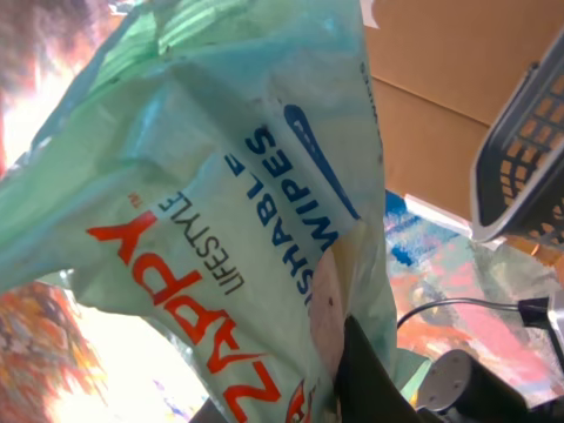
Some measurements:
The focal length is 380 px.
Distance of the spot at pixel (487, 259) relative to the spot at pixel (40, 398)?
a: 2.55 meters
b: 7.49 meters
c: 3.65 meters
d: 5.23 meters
a
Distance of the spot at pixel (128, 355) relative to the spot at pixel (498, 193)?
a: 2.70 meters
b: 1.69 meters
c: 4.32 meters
b
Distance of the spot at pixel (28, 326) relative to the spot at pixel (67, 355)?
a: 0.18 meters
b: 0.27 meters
b
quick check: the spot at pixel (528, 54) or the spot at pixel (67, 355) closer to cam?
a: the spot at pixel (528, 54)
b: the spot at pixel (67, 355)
a
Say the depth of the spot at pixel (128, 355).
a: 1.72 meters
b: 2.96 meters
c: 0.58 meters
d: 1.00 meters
a
